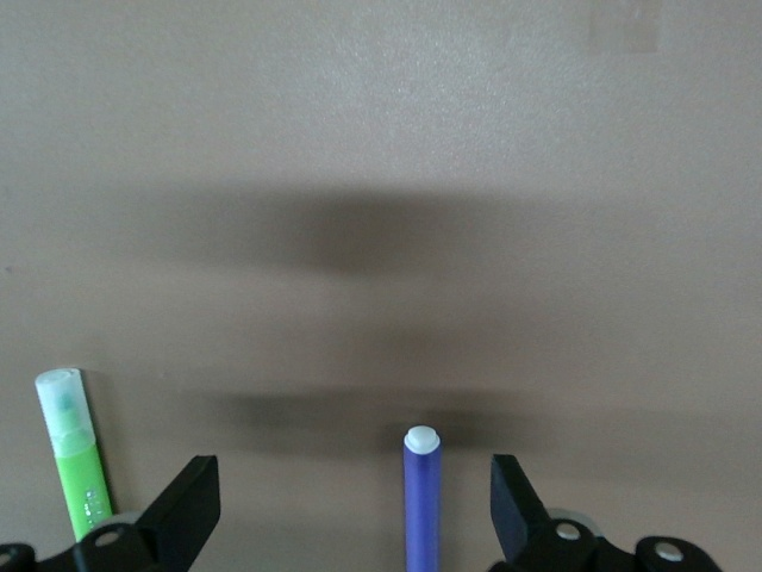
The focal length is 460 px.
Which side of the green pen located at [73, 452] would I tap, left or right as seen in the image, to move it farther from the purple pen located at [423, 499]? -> right
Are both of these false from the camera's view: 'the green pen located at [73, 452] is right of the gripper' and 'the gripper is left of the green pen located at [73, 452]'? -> yes
